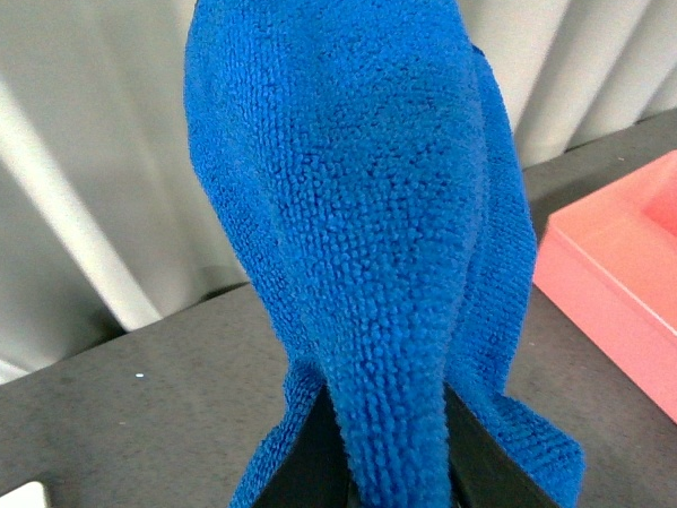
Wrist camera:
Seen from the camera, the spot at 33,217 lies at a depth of 369 mm.
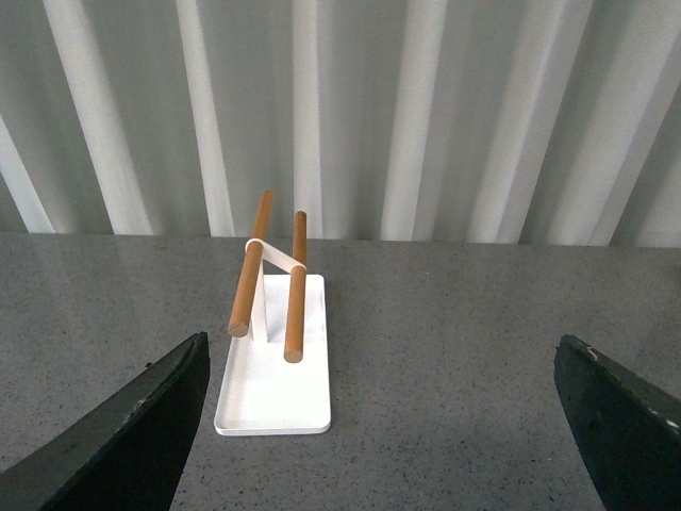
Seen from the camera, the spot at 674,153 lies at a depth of 670 mm.
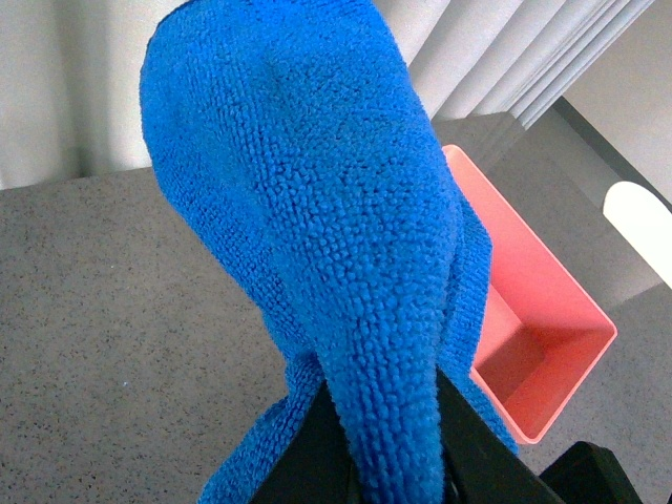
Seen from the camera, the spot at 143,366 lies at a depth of 377 mm.
